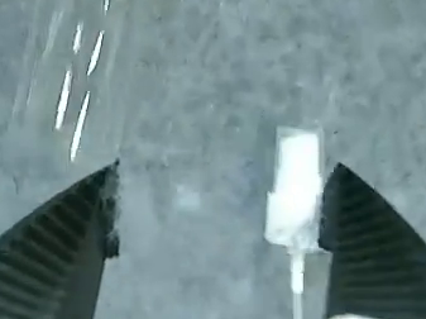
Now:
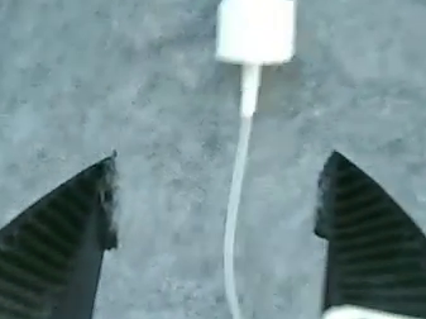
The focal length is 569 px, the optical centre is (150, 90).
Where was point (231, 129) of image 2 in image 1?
out of view
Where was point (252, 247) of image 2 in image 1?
out of view
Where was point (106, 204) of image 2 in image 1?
on the gripper
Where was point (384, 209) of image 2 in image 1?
on the gripper
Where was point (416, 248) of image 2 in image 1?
on the gripper
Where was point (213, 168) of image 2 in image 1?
out of view
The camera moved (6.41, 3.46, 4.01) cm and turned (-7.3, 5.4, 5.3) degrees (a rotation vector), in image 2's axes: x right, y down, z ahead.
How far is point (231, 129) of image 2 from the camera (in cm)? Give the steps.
In image 1: out of view, so can't triangulate
Estimated depth ≈ 18.9 cm
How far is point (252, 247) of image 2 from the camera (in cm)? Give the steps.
In image 1: out of view, so can't triangulate
Estimated depth ≈ 19.8 cm
